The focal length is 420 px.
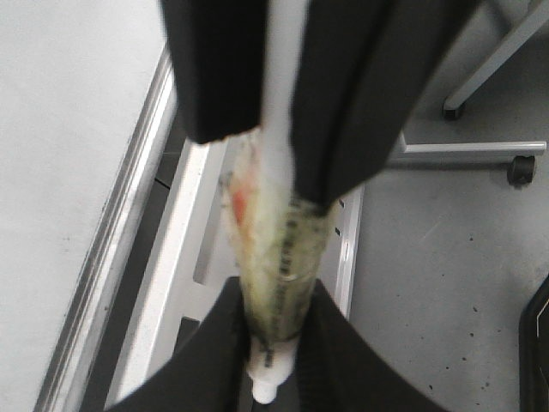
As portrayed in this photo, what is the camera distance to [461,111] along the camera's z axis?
1.03m

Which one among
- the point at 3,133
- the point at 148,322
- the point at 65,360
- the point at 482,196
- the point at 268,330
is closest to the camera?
the point at 268,330

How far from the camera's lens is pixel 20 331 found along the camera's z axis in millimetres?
157

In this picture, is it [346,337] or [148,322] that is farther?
[148,322]

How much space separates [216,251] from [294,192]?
8.90 inches

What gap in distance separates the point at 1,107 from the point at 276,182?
0.421ft

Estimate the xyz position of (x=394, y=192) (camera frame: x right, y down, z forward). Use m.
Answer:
(0.278, 0.009, 0.990)

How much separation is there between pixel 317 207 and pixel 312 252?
0.041 ft

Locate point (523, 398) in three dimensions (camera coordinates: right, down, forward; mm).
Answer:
(427, 360, 731)

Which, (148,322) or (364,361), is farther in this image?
(148,322)

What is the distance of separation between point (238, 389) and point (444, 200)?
946 mm

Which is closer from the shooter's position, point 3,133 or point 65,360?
point 3,133

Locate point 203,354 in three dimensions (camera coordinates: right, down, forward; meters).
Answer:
(-0.013, 0.029, 0.075)

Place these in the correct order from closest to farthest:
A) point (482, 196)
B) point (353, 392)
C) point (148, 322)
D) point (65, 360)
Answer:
point (353, 392) → point (65, 360) → point (148, 322) → point (482, 196)

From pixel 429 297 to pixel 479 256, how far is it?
5.22 inches

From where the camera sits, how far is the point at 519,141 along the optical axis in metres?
0.95

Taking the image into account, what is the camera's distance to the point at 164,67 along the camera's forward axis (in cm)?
22.6

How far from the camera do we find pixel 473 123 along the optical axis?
100.4 centimetres

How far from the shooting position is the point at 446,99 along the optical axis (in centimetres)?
101.0

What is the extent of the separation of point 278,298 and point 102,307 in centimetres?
12.9

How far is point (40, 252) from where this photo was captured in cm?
16.4

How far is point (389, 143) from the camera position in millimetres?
60

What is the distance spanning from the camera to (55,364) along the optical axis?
6.73 inches
